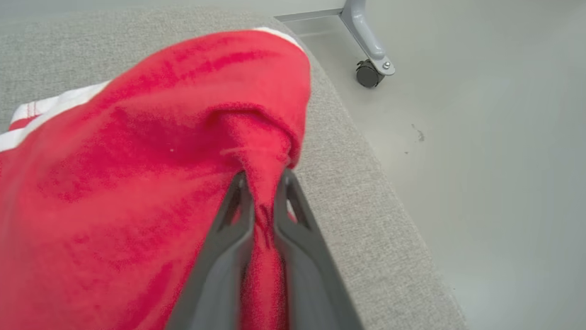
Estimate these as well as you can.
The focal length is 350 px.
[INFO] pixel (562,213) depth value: 662 mm.
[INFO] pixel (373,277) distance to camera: 208 mm.
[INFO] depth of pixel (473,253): 589 mm.
